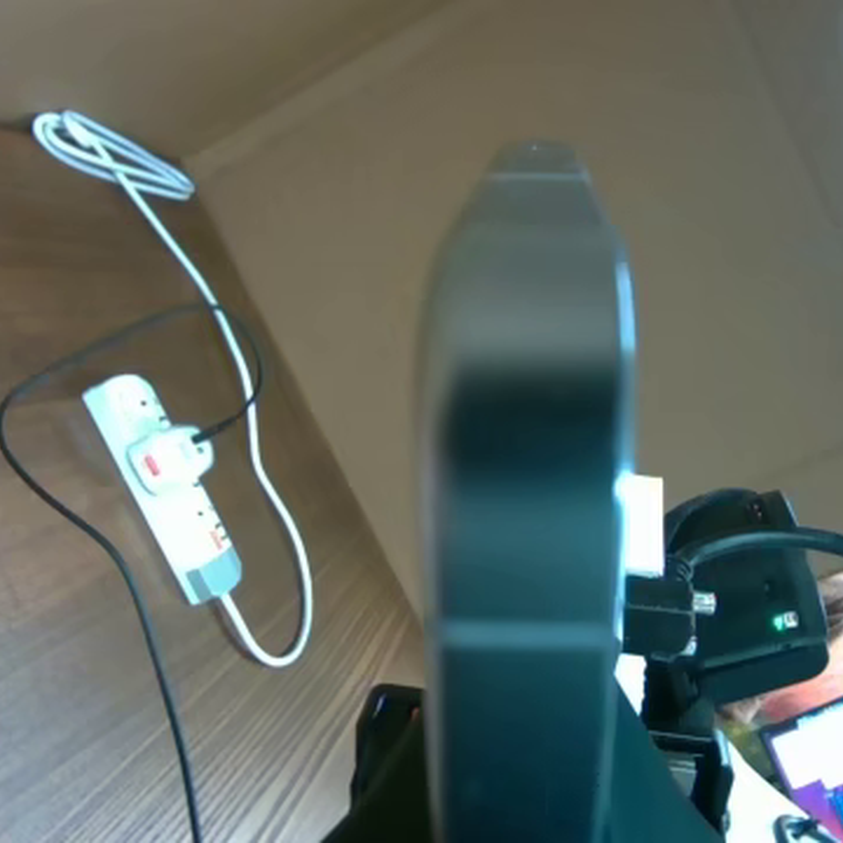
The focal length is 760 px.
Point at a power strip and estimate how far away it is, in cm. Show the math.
Pixel: (122, 401)
Edge pixels: (112, 380), (220, 595)
Size in the image = √((220 - 112)² + (595 - 380)²) = 241 px
Real size ≈ 20.1 cm
Distance from the camera = focal length · real size / size in the image = 760 · 20.1 / 241 = 63.4 cm
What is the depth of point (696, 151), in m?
0.809
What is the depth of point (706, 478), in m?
0.865
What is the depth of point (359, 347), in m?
0.916
